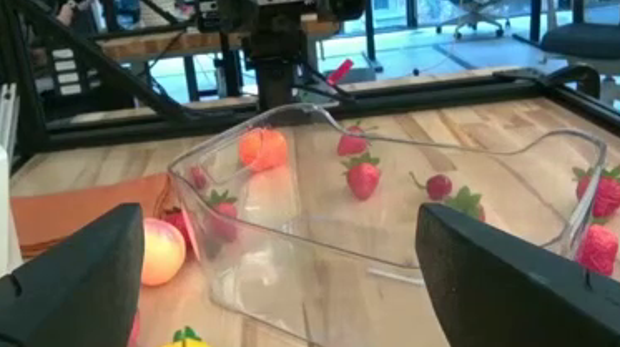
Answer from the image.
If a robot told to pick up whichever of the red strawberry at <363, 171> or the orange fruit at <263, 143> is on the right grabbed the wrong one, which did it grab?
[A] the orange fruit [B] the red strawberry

[A]

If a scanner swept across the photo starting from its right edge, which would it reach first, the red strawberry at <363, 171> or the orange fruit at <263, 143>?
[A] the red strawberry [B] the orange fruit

[A]

